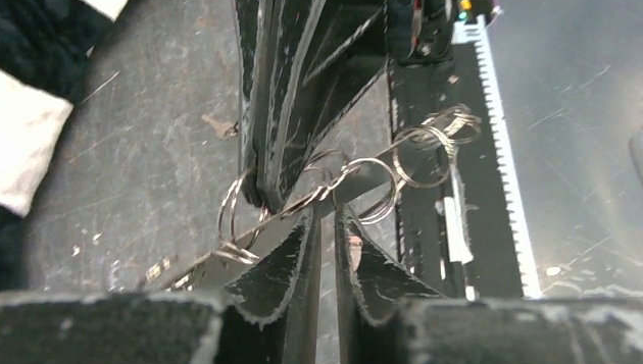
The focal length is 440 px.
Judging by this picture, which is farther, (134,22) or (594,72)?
(134,22)

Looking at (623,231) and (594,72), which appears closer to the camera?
(623,231)

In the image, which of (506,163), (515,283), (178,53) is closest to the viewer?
(515,283)

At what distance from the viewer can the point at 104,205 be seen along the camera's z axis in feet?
1.684

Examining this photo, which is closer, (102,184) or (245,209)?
(245,209)

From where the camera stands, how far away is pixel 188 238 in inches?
19.02

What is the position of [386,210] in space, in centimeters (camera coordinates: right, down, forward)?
(6.9, 3.0, 47.0)

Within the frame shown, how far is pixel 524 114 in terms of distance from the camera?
502 millimetres

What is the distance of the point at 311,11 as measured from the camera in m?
0.121

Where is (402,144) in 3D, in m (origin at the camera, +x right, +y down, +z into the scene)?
(0.093, -0.044, 0.504)

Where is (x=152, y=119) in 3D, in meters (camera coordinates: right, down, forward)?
(-0.214, -0.080, 0.561)

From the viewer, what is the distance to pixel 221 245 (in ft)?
1.513

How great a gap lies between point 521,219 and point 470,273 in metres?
0.081

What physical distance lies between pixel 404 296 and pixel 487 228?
0.400 m

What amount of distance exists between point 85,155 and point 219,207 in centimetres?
19.6

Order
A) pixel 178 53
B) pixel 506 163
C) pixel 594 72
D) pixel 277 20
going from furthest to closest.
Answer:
pixel 178 53
pixel 594 72
pixel 506 163
pixel 277 20

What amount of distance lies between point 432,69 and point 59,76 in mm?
453

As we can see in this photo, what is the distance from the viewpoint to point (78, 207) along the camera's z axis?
20.28 inches

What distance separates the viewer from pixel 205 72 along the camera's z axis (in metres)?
0.587

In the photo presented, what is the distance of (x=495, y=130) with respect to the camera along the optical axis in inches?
19.59

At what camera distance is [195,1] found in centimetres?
65.3

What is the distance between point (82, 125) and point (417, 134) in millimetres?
425

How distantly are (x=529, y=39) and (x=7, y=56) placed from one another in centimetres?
61.8
